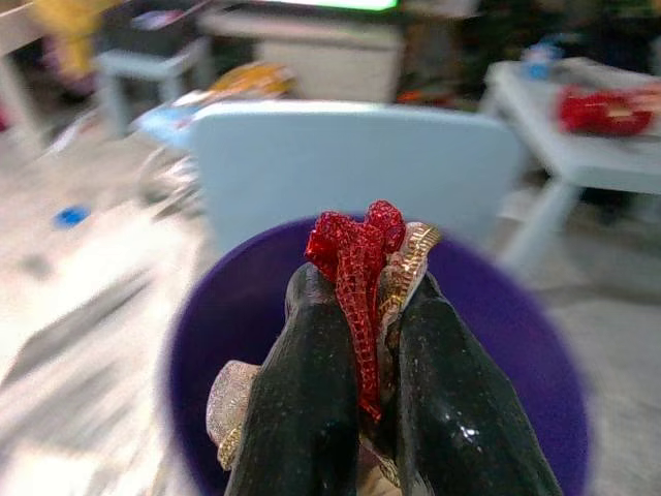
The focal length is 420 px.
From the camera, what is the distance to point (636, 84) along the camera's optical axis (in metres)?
1.020

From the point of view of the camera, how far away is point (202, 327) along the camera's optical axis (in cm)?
27.7

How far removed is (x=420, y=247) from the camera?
7.5 cm

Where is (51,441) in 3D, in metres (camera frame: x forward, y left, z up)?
(0.718, 0.490, -0.337)

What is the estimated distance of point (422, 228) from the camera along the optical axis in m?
0.080

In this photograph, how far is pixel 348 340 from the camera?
0.213ft

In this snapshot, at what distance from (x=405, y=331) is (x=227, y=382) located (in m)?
0.045

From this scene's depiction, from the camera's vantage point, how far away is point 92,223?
3.428 ft

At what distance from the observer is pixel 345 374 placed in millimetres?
61

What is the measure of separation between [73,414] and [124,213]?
0.518m

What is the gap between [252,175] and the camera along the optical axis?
0.411 metres

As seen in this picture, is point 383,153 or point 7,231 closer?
point 383,153

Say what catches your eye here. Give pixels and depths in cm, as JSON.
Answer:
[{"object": "crumpled red wrapper", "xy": [356, 248], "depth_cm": 7.7}]

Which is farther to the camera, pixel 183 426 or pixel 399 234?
pixel 183 426

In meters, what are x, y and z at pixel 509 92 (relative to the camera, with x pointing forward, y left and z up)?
(0.962, -0.407, 0.358)

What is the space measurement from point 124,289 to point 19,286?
22.4cm

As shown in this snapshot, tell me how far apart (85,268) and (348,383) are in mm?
1063
